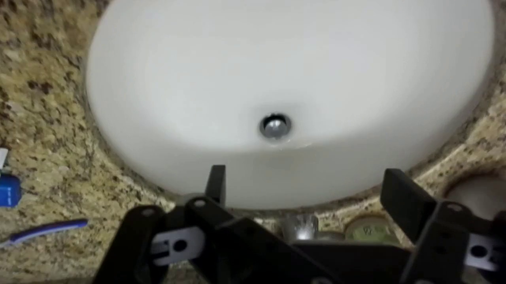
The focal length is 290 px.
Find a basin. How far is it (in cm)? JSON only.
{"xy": [276, 59], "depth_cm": 29.7}
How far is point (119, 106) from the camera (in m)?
0.308
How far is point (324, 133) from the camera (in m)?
0.357
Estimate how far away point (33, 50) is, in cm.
25.2
